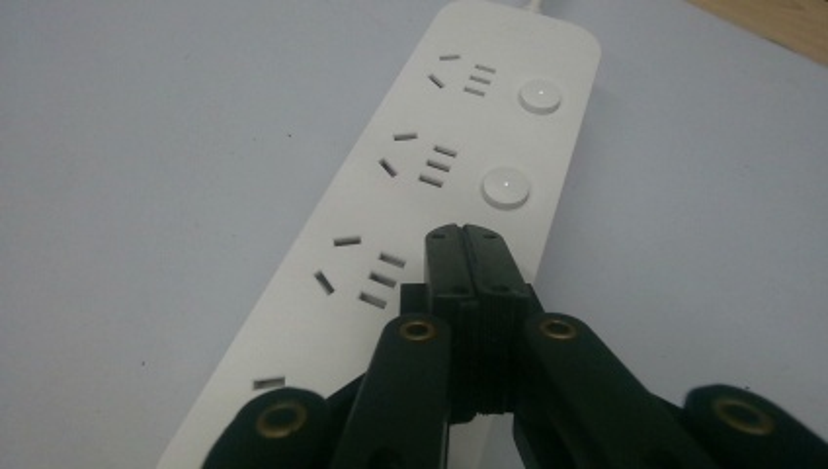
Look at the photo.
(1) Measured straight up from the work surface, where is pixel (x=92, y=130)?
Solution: 0.0 centimetres.
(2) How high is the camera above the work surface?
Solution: 13.9 centimetres.
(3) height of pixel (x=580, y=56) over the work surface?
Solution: 3.2 centimetres.
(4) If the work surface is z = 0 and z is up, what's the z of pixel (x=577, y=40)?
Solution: 3.2 centimetres.
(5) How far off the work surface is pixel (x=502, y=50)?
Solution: 3.2 centimetres.
